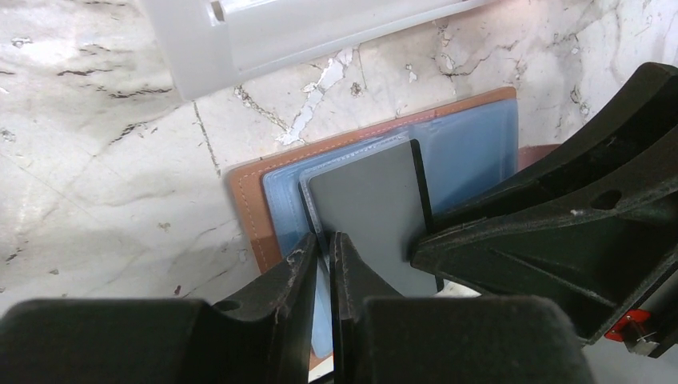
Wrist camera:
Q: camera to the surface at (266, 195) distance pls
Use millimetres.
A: The surface at (266, 195) has a depth from the camera of 140 millimetres.
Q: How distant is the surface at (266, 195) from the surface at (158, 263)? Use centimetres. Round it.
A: The straight-line distance between the surface at (158, 263) and the surface at (266, 195) is 5 centimetres.
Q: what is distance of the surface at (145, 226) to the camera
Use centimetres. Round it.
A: The range from the camera to the surface at (145, 226) is 12 centimetres.
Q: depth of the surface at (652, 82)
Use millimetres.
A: From the lens, the surface at (652, 82) is about 130 millimetres away.
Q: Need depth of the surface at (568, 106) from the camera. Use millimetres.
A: The surface at (568, 106) sits 223 millimetres from the camera.
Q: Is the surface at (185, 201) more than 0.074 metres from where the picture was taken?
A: yep
